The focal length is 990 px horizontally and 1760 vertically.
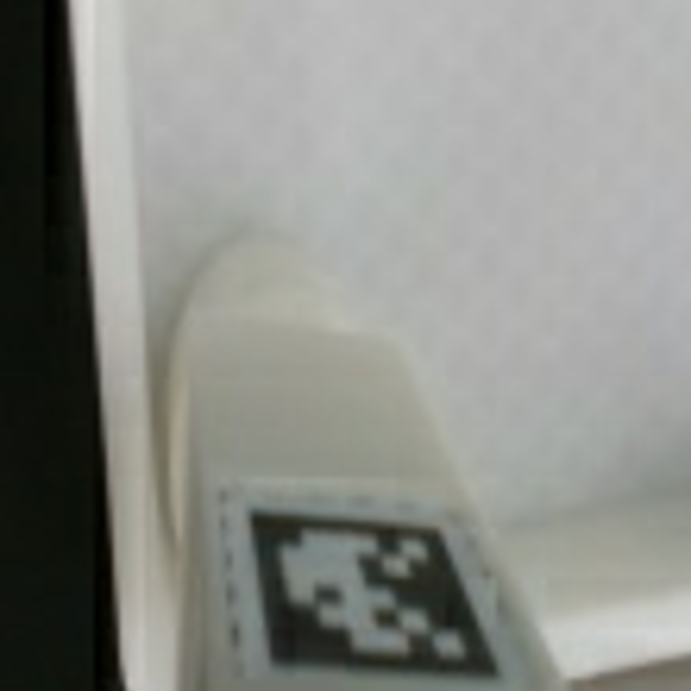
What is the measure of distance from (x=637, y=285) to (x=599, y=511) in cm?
2.6

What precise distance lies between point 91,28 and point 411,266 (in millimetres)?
59

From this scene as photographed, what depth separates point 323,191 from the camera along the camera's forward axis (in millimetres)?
173

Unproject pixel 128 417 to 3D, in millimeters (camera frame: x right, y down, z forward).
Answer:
(-35, 7, 158)

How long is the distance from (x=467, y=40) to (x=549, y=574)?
0.057 m

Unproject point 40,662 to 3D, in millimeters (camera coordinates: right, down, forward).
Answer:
(-54, 32, 176)

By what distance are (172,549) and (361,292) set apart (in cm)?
4.2

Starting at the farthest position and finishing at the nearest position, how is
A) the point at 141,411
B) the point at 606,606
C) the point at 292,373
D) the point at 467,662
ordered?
the point at 606,606 → the point at 141,411 → the point at 292,373 → the point at 467,662

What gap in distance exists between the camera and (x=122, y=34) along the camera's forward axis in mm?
162

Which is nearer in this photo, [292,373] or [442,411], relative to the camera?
[292,373]

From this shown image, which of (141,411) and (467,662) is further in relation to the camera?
(141,411)

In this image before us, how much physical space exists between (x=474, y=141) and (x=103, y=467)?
0.073 metres

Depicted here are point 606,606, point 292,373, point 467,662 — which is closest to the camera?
point 467,662

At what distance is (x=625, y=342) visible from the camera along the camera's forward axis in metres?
0.188

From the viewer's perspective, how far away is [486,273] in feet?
0.594

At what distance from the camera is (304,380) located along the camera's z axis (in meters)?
0.119

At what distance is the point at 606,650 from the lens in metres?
0.179

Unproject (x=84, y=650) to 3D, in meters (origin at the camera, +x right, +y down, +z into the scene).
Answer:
(-0.047, 0.031, 0.178)

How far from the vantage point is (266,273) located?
16.7 cm

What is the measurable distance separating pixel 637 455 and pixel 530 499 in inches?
0.87

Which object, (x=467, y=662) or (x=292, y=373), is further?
(x=292, y=373)

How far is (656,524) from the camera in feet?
0.630

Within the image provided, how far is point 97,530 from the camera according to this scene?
0.576 ft
